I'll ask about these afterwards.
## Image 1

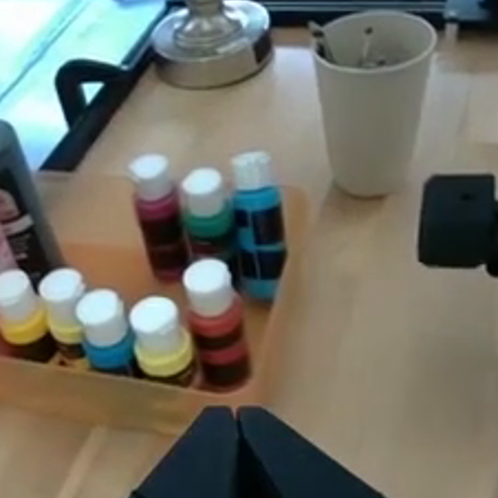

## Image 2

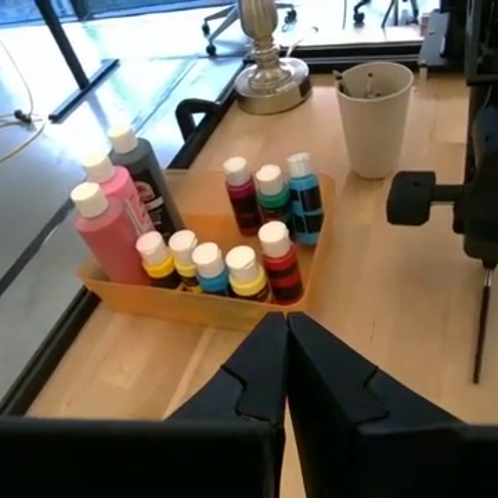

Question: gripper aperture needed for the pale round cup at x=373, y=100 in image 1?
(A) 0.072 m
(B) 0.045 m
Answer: A

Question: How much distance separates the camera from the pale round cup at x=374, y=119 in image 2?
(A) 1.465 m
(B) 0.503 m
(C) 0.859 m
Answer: B

